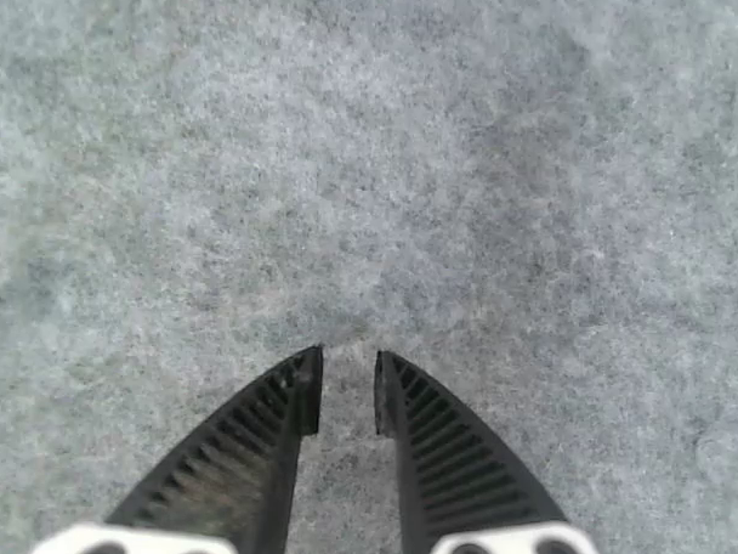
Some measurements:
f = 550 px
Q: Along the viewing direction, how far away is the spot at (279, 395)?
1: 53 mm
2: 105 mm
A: 2
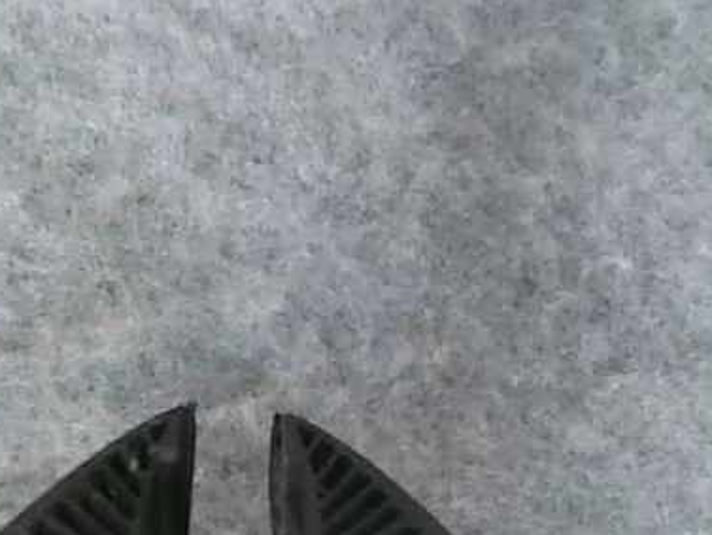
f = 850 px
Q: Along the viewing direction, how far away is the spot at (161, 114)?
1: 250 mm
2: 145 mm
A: 2
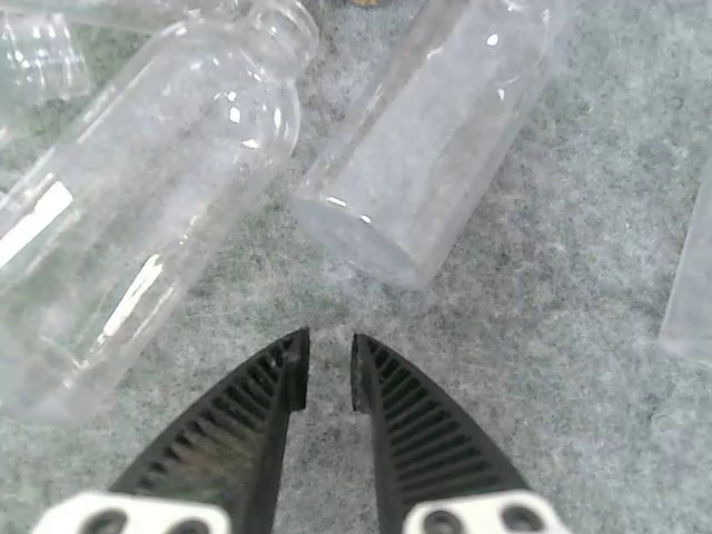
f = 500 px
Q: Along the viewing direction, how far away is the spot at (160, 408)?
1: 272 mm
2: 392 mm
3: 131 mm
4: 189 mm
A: 3
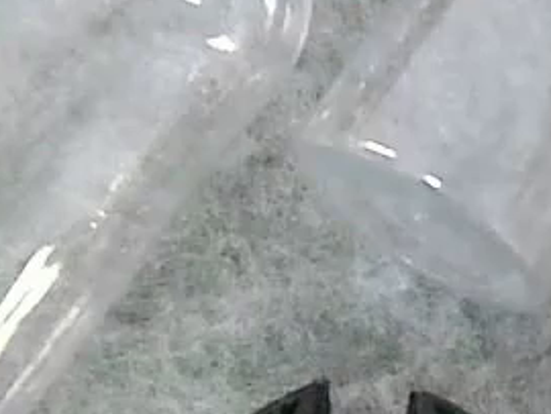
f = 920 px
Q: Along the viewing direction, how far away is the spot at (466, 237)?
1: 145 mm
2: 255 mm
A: 1
